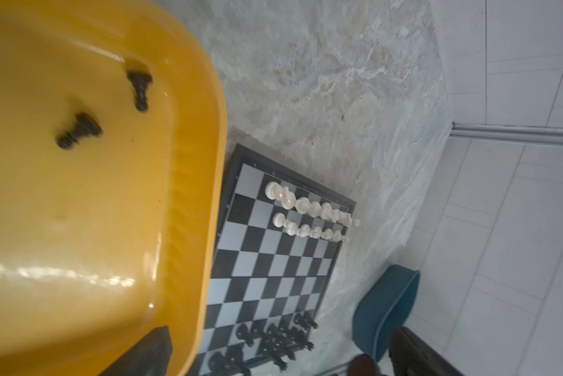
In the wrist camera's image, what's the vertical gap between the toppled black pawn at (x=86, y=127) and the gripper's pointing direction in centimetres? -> up by 6.1
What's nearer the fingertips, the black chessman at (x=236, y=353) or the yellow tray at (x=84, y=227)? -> yellow tray
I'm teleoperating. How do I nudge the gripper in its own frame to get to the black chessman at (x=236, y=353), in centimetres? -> left by 4.9; down by 18.9; forward by 11.7
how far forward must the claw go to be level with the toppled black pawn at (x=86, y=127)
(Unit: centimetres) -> 9.7
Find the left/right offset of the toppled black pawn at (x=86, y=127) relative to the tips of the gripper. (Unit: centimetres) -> left by 12.3
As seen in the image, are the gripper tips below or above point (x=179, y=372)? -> above
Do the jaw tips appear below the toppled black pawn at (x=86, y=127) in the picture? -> yes
